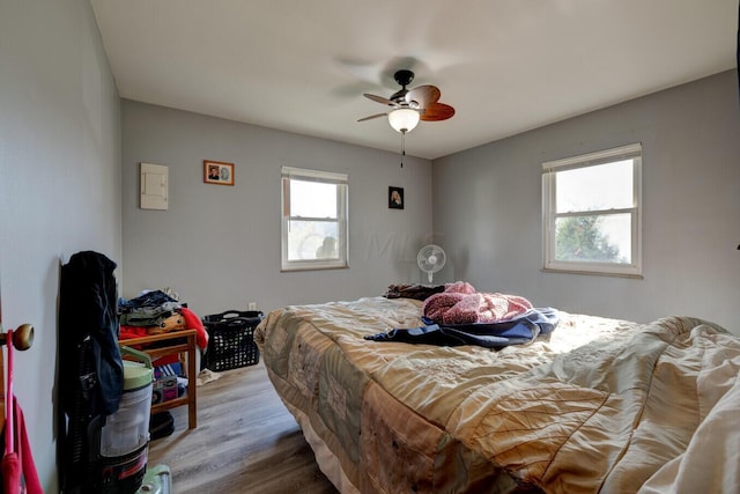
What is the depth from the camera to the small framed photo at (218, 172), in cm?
324.4
